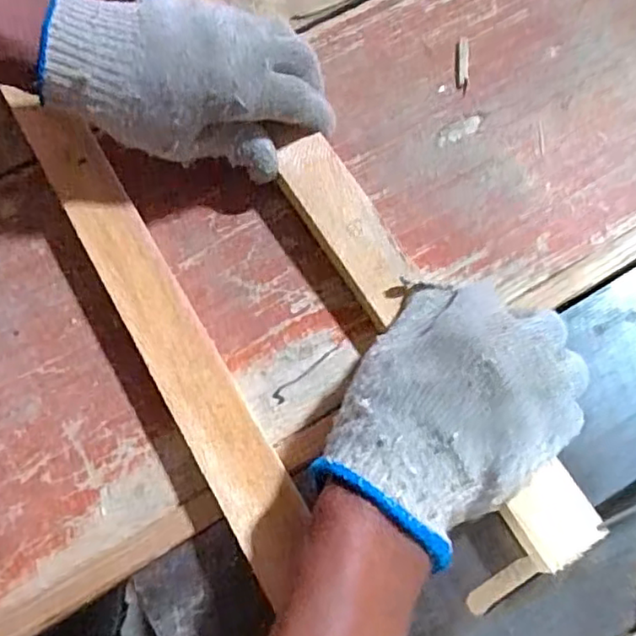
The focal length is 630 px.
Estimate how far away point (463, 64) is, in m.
0.430
